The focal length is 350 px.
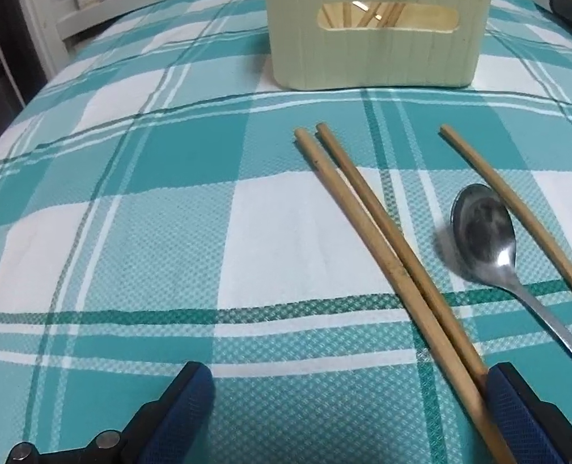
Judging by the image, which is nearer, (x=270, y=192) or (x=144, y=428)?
(x=144, y=428)

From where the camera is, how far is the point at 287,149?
19.3 centimetres

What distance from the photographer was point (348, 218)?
0.154m

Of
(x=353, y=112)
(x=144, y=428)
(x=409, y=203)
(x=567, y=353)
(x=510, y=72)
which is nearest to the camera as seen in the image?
(x=144, y=428)

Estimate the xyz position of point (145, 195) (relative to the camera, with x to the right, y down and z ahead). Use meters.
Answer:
(-0.080, -0.022, 0.186)

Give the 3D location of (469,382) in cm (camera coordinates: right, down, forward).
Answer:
(6.0, 5.0, 9.7)

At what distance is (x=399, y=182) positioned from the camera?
0.549ft

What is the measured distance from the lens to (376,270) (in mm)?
135

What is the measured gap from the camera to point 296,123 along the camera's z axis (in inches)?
8.18

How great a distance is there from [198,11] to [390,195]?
0.482 m

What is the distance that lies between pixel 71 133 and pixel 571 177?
15.02 inches

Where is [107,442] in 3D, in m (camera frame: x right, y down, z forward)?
(-0.047, 0.050, 0.068)

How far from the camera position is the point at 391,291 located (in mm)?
128

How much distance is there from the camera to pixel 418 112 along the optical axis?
0.206 metres

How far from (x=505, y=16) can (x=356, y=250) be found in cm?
50.5

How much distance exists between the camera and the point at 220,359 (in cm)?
12.2

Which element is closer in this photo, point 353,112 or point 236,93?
point 353,112

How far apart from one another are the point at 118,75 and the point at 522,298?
1.331ft

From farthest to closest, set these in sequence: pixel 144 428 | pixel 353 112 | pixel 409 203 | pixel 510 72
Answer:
pixel 510 72, pixel 353 112, pixel 409 203, pixel 144 428

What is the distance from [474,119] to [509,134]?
0.084 feet

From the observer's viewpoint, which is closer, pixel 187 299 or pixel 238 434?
pixel 238 434

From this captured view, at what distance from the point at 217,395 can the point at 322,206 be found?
94 mm

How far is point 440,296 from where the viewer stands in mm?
119
